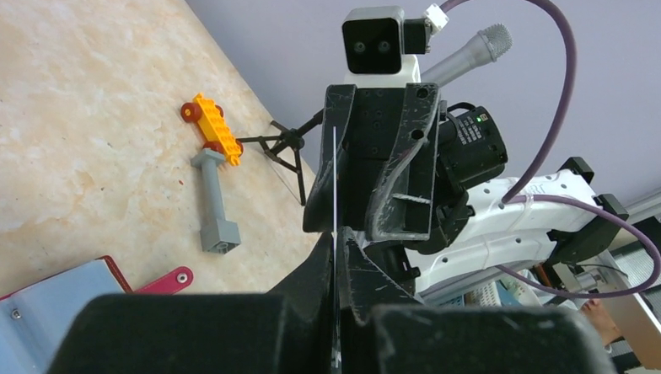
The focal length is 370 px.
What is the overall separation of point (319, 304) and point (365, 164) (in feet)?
0.588

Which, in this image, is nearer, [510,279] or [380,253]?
[380,253]

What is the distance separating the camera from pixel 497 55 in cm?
50.9

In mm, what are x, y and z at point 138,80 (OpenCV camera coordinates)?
(-256, -142, 489)

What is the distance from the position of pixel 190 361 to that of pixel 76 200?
38.3 cm

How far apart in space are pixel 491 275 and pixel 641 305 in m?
0.390

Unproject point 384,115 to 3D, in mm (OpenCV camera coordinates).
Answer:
(37, -49, 249)

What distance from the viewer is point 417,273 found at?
0.471 m

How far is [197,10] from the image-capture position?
29.90 inches

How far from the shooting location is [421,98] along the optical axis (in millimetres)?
230

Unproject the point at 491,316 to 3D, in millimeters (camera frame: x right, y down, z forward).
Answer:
(15, 12, 32)

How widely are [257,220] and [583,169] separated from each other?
0.435 metres

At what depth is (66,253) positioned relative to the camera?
0.311 meters

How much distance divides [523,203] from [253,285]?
1.103ft

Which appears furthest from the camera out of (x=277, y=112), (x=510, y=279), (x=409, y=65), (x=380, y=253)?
(x=510, y=279)

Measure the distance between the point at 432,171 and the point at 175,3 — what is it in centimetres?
65.3

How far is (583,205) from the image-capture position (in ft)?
1.320

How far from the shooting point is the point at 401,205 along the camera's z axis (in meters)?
0.218

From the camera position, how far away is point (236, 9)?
0.742 meters

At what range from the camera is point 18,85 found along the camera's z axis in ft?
1.160

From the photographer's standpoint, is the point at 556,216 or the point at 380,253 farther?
the point at 380,253

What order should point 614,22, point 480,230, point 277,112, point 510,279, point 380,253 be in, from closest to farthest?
point 480,230 → point 380,253 → point 614,22 → point 277,112 → point 510,279

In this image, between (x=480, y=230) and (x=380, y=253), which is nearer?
(x=480, y=230)
